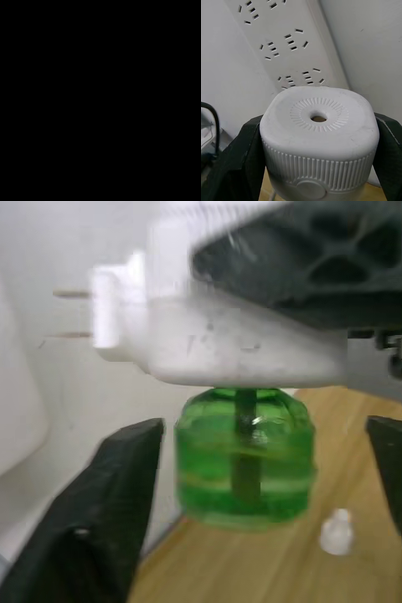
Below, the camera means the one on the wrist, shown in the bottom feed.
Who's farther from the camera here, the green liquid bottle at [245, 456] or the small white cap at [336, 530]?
The small white cap is further.
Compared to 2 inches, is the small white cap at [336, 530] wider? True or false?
false
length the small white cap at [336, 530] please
It measures roughly 4.3 centimeters.
